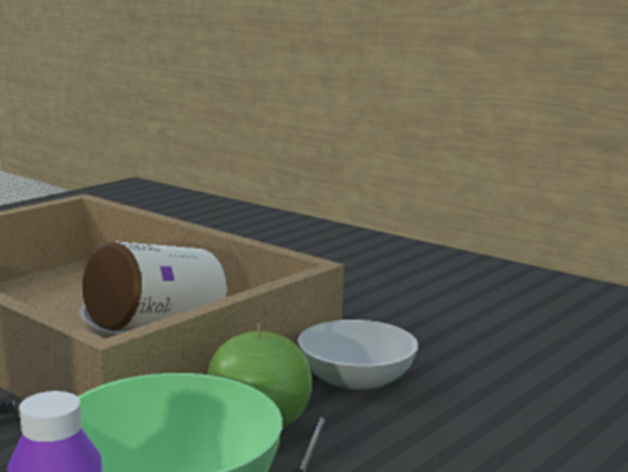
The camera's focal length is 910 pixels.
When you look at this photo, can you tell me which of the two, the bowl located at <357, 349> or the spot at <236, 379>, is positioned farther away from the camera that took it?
The bowl located at <357, 349>, I'd say.
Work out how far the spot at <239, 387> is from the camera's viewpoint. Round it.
The depth is 59 cm.
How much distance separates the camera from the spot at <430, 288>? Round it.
Estimated at 96 cm.
